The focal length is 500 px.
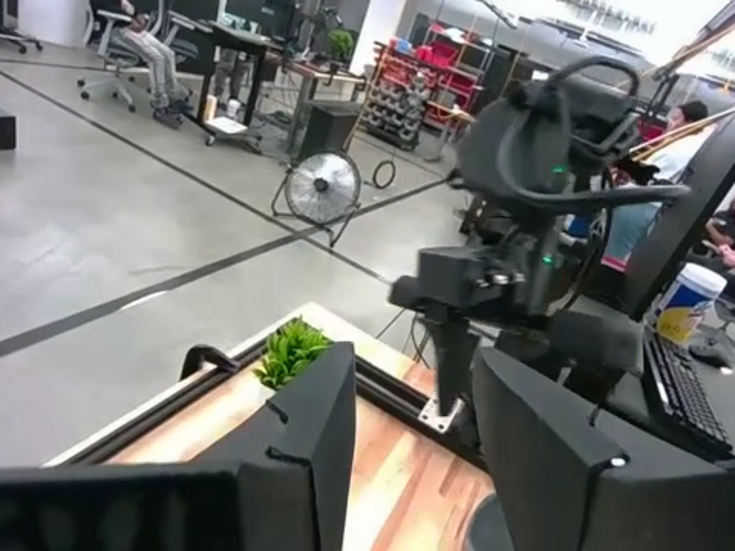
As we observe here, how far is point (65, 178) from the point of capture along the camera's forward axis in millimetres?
3041

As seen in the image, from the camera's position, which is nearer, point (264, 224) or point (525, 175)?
point (525, 175)

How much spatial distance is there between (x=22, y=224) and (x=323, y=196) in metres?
1.737

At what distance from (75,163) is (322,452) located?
380.9 cm

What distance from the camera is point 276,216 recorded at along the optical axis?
358.5 centimetres

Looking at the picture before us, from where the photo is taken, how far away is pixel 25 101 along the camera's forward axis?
390.4 centimetres

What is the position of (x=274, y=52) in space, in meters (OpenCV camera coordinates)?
(-0.835, -2.018, 4.508)

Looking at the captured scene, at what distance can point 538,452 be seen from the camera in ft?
0.240

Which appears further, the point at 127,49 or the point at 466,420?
the point at 127,49

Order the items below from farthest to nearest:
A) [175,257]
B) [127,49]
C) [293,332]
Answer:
[127,49]
[175,257]
[293,332]

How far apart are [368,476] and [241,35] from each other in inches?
172.45

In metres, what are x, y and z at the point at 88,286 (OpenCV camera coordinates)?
(-1.254, 0.052, 2.238)

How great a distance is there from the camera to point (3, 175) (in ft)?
9.316

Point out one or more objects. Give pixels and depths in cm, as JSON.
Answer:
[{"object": "round metal floor fan", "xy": [320, 187], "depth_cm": 342.6}, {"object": "bare grey concrete floor", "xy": [51, 276], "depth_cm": 222.0}]

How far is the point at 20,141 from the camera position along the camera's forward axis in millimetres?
3271

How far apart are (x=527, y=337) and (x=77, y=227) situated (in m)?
2.806

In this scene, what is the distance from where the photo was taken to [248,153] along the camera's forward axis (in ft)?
15.194

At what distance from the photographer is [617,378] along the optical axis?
100.3cm
